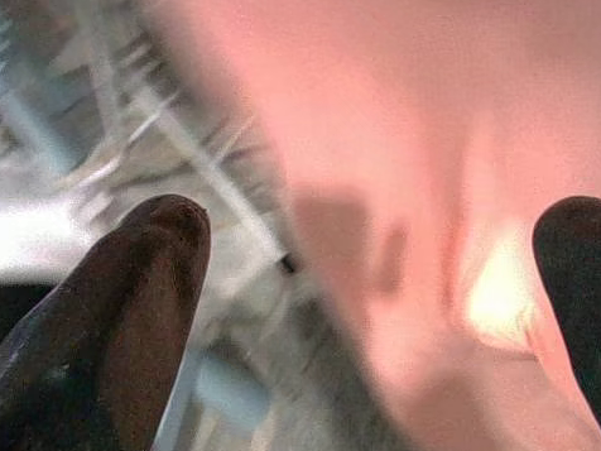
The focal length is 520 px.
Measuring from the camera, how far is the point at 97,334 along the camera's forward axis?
6.4 cm

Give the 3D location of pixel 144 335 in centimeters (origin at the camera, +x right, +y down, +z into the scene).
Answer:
(-2.2, 1.5, 7.3)

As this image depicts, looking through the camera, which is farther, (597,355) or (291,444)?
(291,444)

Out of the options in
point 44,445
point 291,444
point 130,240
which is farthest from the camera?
point 291,444

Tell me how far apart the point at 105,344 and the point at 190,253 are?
0.028m

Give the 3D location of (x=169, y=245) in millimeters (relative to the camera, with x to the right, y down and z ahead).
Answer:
(-21, 3, 82)

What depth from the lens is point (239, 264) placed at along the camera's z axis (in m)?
0.973

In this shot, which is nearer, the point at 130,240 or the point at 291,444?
the point at 130,240

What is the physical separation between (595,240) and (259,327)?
2.788ft

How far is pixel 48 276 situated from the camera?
11.72 inches

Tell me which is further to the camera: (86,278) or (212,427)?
(212,427)

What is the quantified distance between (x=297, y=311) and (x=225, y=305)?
13.3 centimetres

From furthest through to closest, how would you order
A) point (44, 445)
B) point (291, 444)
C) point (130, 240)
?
point (291, 444)
point (130, 240)
point (44, 445)

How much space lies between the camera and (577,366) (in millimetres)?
79

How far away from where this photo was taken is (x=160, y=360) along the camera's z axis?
0.260 feet

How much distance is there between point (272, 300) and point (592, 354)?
0.859 metres

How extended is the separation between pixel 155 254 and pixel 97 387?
0.021 metres

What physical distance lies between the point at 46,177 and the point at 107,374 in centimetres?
32.5

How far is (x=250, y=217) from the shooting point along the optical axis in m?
0.946

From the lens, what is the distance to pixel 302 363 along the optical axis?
0.859 metres

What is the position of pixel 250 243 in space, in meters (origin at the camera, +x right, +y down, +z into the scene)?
(-0.095, 0.034, 0.994)

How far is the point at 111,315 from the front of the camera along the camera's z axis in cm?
6.6

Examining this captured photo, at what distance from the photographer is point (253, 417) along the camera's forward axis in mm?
803
